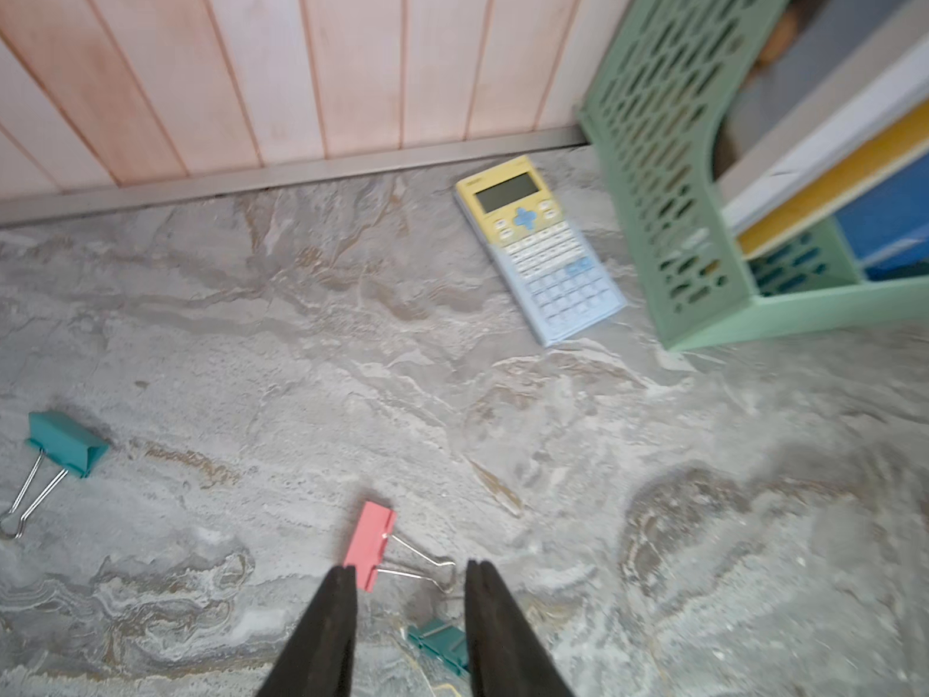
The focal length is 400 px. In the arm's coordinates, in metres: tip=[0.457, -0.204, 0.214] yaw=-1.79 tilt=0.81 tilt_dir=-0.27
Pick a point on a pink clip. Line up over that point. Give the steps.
Pink clip: at (369, 543)
Spot straight below the gripper: (395, 526)
Offset right in the image: about -0.018 m
Offset up in the image: about -0.010 m
Image right, in the arm's axes = (cos(yaw), sin(yaw)) = (cos(-1.79), sin(-1.79)) = (-0.217, -0.976)
Image up, in the arm's axes = (-sin(yaw), cos(yaw)) = (0.976, -0.217)
Move = offset right * image right + offset up * image up = -0.018 * (-0.217, -0.976) + (-0.010) * (0.976, -0.217) = (-0.006, 0.020) m
New position = tip + move = (0.457, -0.204) + (-0.006, 0.020) = (0.451, -0.184) m
Distance to move = sqrt((-0.006)^2 + 0.020^2) = 0.021 m
Lined up already (within 0.02 m)? 0.021 >= 0.02, so no
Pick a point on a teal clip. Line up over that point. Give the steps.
Teal clip: at (439, 644)
Spot straight below the gripper: (395, 526)
Offset right in the image: about 0.027 m
Offset up in the image: about -0.063 m
Image right, in the arm's axes = (cos(yaw), sin(yaw)) = (cos(-1.79), sin(-1.79)) = (-0.217, -0.976)
Image up, in the arm's axes = (-sin(yaw), cos(yaw)) = (0.976, -0.217)
Move = offset right * image right + offset up * image up = 0.027 * (-0.217, -0.976) + (-0.063) * (0.976, -0.217) = (-0.067, -0.013) m
New position = tip + move = (0.457, -0.204) + (-0.067, -0.013) = (0.390, -0.217) m
Distance to move = sqrt((-0.067)^2 + (-0.013)^2) = 0.068 m
Lined up already (within 0.02 m)? 0.068 >= 0.02, so no
